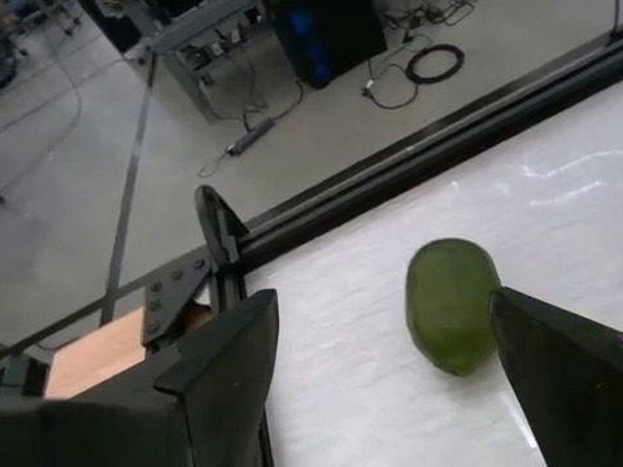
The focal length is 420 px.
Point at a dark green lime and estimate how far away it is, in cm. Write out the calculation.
Location: (454, 305)
Endpoints: (444, 371), (458, 239)
Size in pixels = √((458 - 444)² + (371 - 239)²) = 133 px
Real size ≈ 6.7 cm
Distance from the camera = focal length · real size / size in pixels = 420 · 6.7 / 133 = 21.2 cm
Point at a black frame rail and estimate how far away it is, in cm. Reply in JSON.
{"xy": [443, 144], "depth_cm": 31.3}
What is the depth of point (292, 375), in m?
0.258
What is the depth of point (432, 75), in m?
1.791
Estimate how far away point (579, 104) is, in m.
0.308
